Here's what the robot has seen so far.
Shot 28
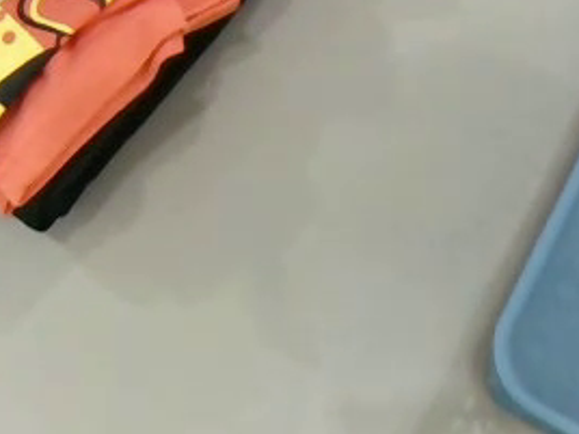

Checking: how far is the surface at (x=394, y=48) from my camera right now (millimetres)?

The photo places the surface at (x=394, y=48) at a depth of 414 mm.

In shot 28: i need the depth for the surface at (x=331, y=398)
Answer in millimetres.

The surface at (x=331, y=398) has a depth from the camera of 367 mm.

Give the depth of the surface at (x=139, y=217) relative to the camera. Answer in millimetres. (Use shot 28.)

Along the camera's viewing axis, the surface at (x=139, y=217) is 405 mm out.

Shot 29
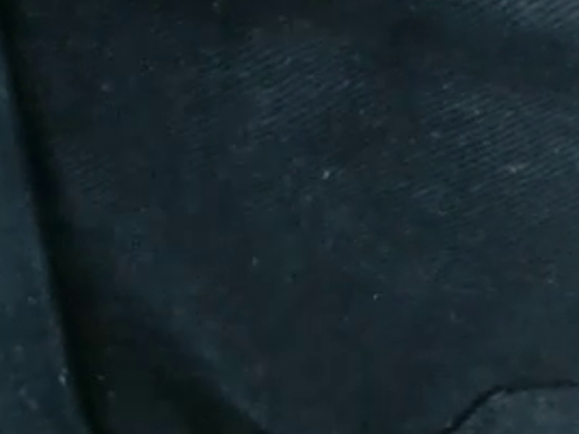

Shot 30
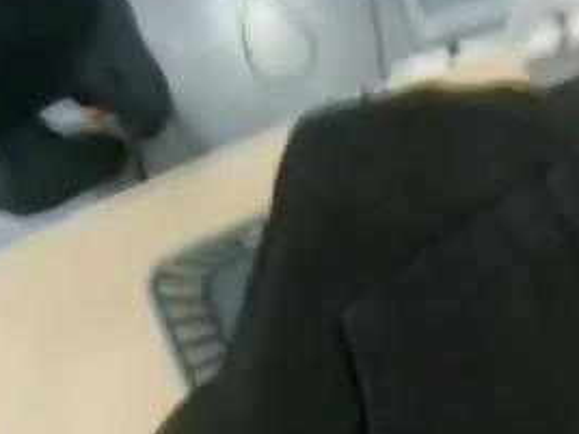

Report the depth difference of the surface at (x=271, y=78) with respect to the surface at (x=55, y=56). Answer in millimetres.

With the surface at (x=55, y=56) set to zero depth, the surface at (x=271, y=78) sits at 781 mm.

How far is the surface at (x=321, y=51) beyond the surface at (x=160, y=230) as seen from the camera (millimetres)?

Along the depth axis, the surface at (x=321, y=51) lies beyond the surface at (x=160, y=230) by 922 mm.

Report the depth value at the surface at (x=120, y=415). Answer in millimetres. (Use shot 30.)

The surface at (x=120, y=415) lies at roughly 658 mm from the camera.

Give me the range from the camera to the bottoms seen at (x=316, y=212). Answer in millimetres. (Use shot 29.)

The bottoms seen at (x=316, y=212) sit 125 mm from the camera.

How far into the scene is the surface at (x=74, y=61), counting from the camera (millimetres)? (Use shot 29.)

From the lens, the surface at (x=74, y=61) is about 119 mm away.

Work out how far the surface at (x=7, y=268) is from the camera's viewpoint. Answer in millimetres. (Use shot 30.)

The depth of the surface at (x=7, y=268) is 686 mm.

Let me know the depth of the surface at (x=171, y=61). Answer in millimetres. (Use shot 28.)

The z-distance from the camera to the surface at (x=171, y=61) is 378 mm.

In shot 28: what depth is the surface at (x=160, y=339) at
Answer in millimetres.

Looking through the camera, the surface at (x=160, y=339) is about 386 mm away.

